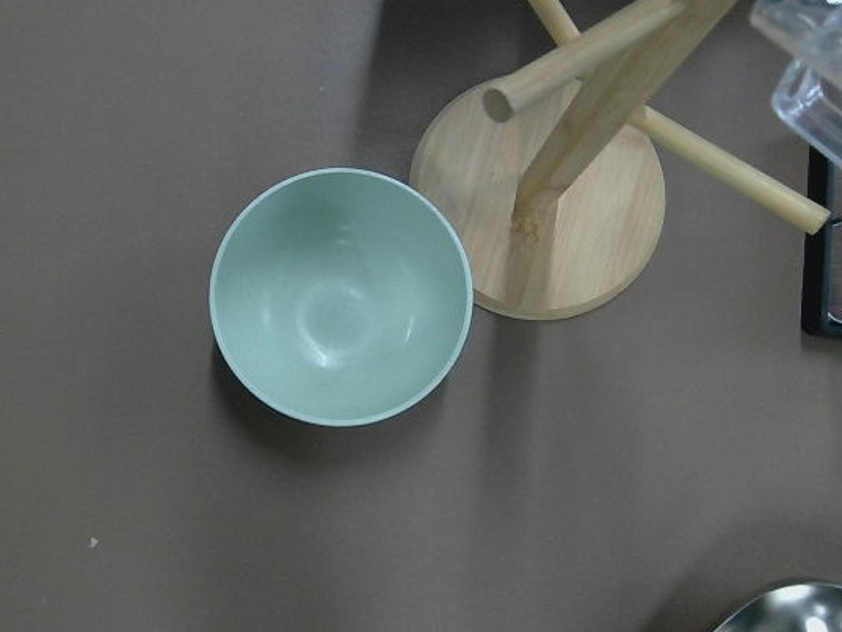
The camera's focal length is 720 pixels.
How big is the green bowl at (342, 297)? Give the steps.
True span ≈ 13.3 cm
Edges: (210, 297), (471, 297)
Span in pixels = 471 − 210 = 261 px
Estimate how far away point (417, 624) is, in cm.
39.6
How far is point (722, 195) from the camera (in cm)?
43.7
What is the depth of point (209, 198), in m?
0.440
